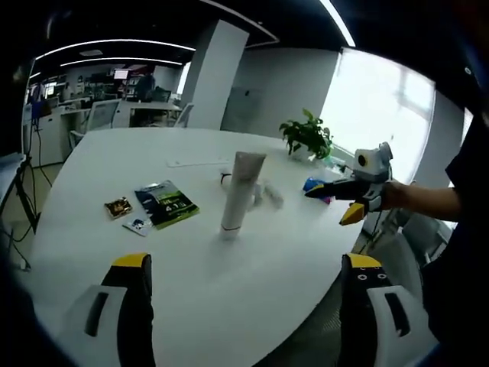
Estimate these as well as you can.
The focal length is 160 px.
Question: A vertical partition drawn in the image halfway between the white skincare tube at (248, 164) and the small gold packet at (118, 208) splits the picture in two. Which part holds the small gold packet at (118, 208): left or right?
A. left B. right
Answer: A

Question: Loading items starting from the right side of the image, is the small gold packet at (118, 208) loaded before or after the potted green plant?
A. after B. before
Answer: A

Question: If the rule is 'grab the potted green plant unless it is farther from the camera than the white skincare tube', should the potted green plant be grabbed?
A. yes B. no
Answer: B

Question: With +z pointing forward from the camera, does the small gold packet at (118, 208) have the lesser z coordinate compared with the potted green plant?
A. no B. yes
Answer: B

